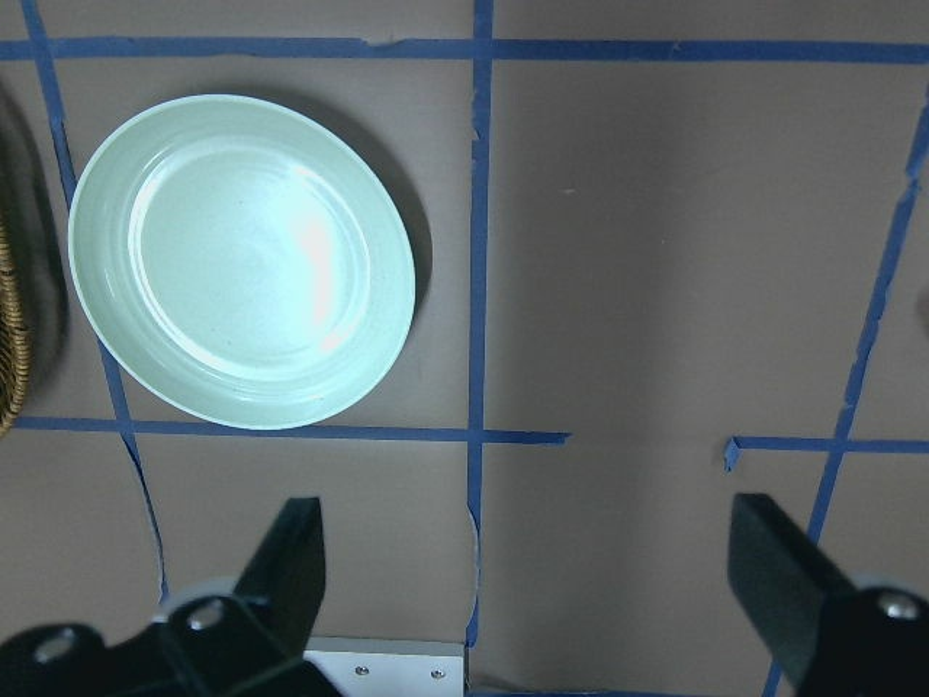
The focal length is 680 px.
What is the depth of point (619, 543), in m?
0.48
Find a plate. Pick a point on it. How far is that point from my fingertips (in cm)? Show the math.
Where the fingertips would meet: at (524, 511), depth: about 15.9 cm
Plate: at (240, 254), depth: about 39.9 cm
Forward = object depth - fingertip depth = 39.9 - 15.9 = 24.0 cm
Right of the fingertips: about -15.0 cm
Down from the fingertips: about -9.3 cm
Total distance = sqrt(forward^2 + right^2 + down^2) = sqrt(24.0^2 + (-15.0)^2 + (-9.3)^2) = 29.8 cm
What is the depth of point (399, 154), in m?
0.38
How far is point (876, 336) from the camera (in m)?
0.41
